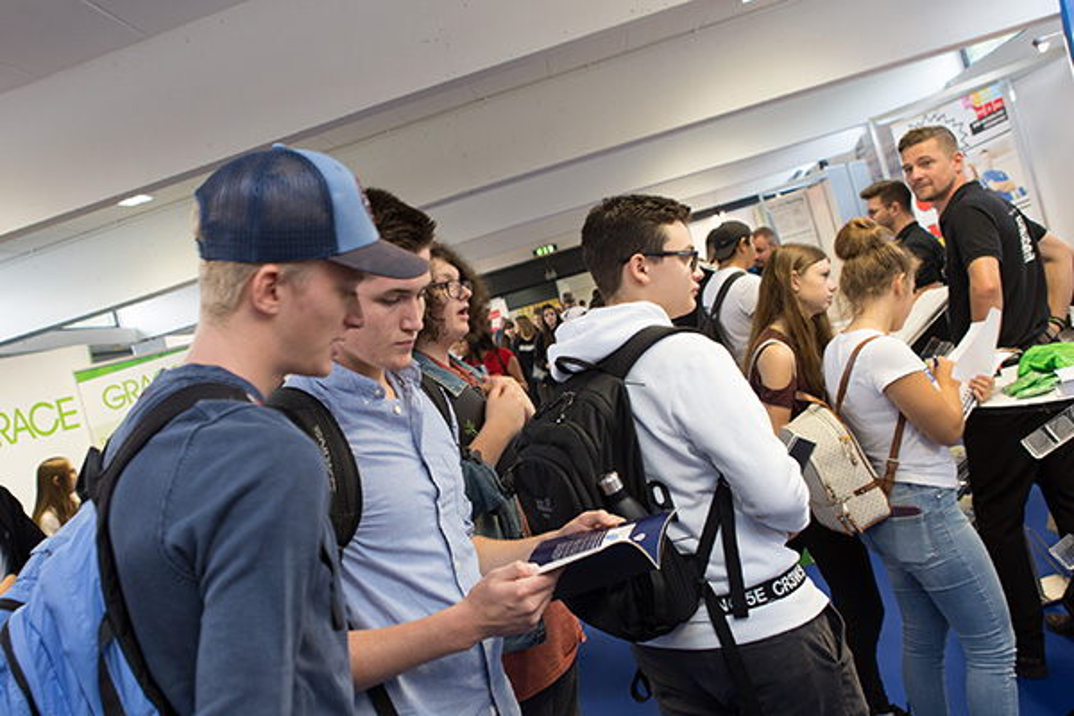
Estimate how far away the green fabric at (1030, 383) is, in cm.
237.9
